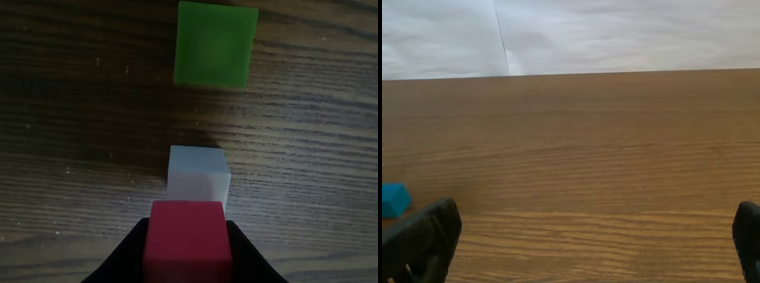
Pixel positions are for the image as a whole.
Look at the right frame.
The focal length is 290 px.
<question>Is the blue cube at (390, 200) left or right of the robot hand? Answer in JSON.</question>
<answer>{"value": "left"}</answer>
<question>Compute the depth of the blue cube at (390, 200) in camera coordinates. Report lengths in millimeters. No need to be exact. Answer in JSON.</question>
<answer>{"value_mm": 310}</answer>
